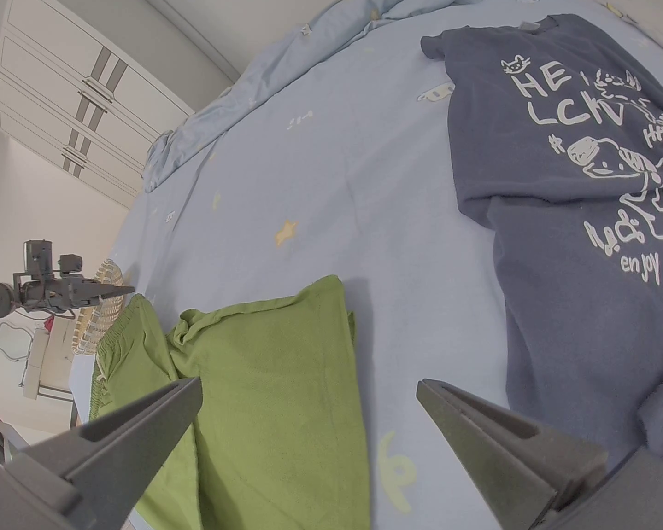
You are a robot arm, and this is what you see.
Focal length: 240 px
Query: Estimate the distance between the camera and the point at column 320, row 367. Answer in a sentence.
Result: The point at column 320, row 367 is at a depth of 15.9 cm.
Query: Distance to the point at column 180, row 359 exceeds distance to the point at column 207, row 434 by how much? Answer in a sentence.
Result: Relative to the camera, the point at column 180, row 359 is deeper than the point at column 207, row 434 by 4.1 cm.
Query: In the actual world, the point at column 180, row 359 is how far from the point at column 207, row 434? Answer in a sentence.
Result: Between the point at column 180, row 359 and the point at column 207, row 434, the distance is 8.7 cm.
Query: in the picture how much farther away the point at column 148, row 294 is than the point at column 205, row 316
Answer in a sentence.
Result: Seen from the camera, the point at column 148, row 294 lies further off than the point at column 205, row 316 by about 16.2 cm.
